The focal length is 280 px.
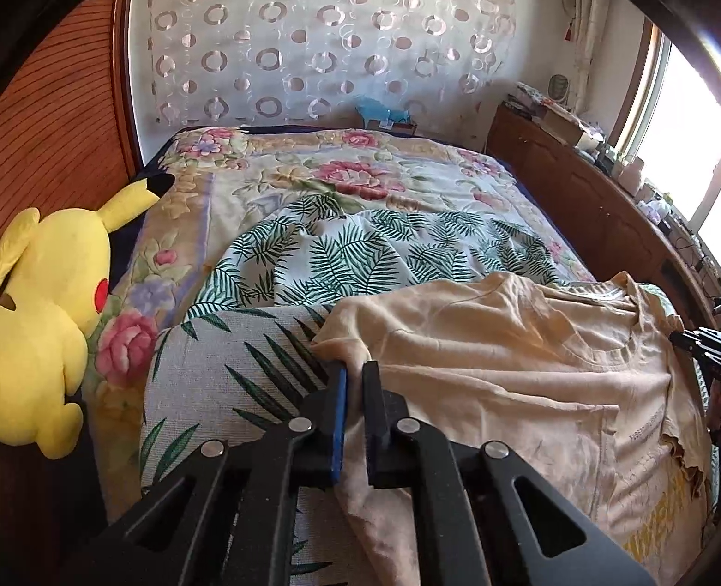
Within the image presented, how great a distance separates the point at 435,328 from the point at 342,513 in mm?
101

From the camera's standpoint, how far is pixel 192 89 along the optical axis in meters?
1.137

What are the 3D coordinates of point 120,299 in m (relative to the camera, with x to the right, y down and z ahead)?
(-0.384, 0.006, 0.337)

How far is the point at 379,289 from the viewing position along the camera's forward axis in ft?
1.539

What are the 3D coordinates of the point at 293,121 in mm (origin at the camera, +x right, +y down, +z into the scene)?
(-403, -1050, 1482)

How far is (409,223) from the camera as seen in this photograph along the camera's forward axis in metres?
0.655

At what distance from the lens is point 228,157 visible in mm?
777

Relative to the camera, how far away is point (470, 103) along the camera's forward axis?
151.6 cm

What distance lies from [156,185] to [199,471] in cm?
49.0

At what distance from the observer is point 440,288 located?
168 millimetres

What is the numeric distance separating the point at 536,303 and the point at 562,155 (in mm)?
1671

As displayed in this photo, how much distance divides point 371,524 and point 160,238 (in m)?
0.585

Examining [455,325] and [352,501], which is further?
[455,325]

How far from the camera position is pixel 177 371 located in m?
0.111

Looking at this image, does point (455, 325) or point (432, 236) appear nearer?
point (455, 325)

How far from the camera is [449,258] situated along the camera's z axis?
0.597 meters

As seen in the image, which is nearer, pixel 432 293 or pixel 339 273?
pixel 432 293

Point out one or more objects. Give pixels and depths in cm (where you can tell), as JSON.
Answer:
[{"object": "floral quilt", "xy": [363, 176], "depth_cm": 81.3}, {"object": "wooden cabinet", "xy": [593, 194]}]
